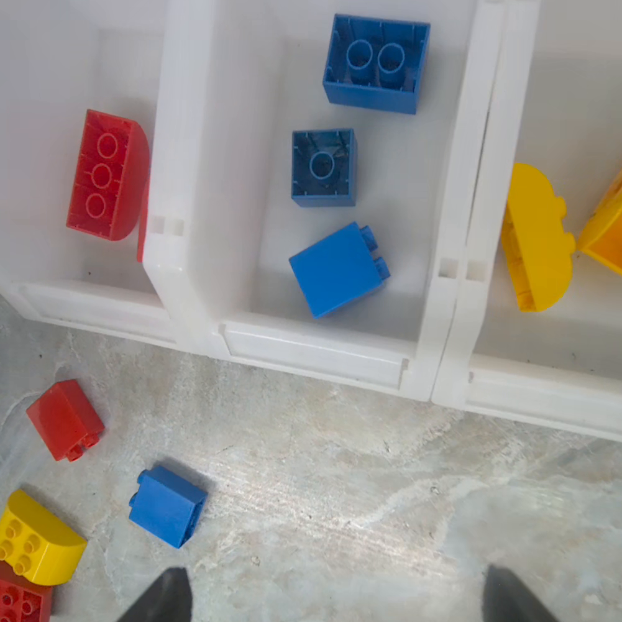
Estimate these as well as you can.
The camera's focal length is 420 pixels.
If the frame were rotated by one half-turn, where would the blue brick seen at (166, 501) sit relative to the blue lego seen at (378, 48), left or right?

Right.

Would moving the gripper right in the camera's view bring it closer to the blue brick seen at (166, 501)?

No.

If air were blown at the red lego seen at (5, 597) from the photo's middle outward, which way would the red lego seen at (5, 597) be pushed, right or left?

Left.

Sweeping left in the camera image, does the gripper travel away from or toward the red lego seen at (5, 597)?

Toward.

